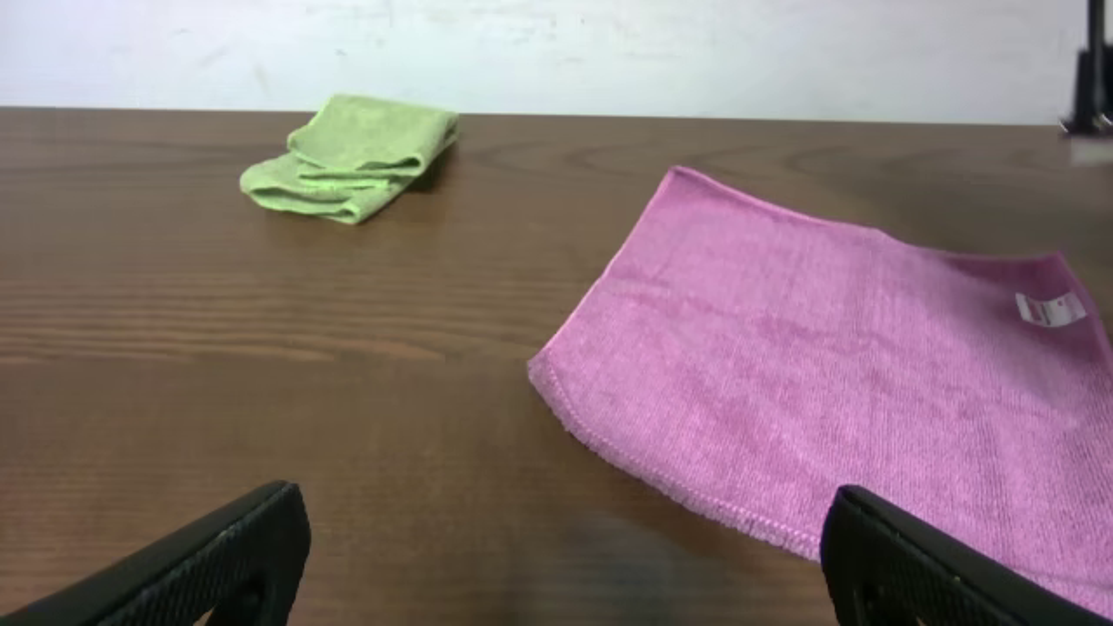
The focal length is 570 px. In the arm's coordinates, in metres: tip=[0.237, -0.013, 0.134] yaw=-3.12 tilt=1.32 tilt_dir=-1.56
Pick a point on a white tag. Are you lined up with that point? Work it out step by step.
White tag: at (1053, 313)
Going straight down, the gripper lands: below the picture
Gap right in the picture ≈ 0.331 m
Gap up in the picture ≈ 0.233 m
Picture right, in the arm's axes = (cos(yaw), sin(yaw)) = (cos(-3.12), sin(-3.12)) = (-1.000, -0.022)
Picture up, in the arm's axes = (-sin(yaw), cos(yaw)) = (0.022, -1.000)
Move = gap right × picture right + gap up × picture up = 0.331 × (-1.000, -0.022) + 0.233 × (0.022, -1.000) = (-0.326, -0.240) m
Goal = tip + move = (0.237, -0.013) + (-0.326, -0.240) = (-0.089, -0.253) m
Length of the move = √((-0.326)² + (-0.240)²) = 0.405 m
Lined up (within 0.02 m)? 0.405 ≥ 0.02, so no
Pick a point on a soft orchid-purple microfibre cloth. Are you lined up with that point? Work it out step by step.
Soft orchid-purple microfibre cloth: at (790, 357)
Going straight down, the gripper lands: below the picture
Gap right in the picture ≈ 0.144 m
Gap up in the picture ≈ 0.191 m
Picture right, in the arm's axes = (cos(yaw), sin(yaw)) = (cos(-3.12), sin(-3.12)) = (-1.000, -0.022)
Picture up, in the arm's axes = (-sin(yaw), cos(yaw)) = (0.022, -1.000)
Move = gap right × picture right + gap up × picture up = 0.144 × (-1.000, -0.022) + 0.191 × (0.022, -1.000) = (-0.140, -0.194) m
Goal = tip + move = (0.237, -0.013) + (-0.140, -0.194) = (0.097, -0.207) m
Length of the move = √((-0.140)² + (-0.194)²) = 0.239 m
Lined up (within 0.02 m)? 0.239 ≥ 0.02, so no
